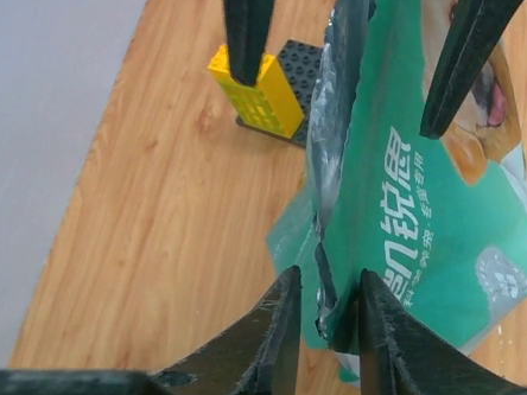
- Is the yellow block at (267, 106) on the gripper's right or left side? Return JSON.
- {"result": "left"}
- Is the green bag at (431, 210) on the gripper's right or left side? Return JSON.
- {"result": "right"}
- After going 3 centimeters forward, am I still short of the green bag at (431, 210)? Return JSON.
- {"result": true}
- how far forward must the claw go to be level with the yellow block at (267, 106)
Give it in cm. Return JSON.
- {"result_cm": 33.2}
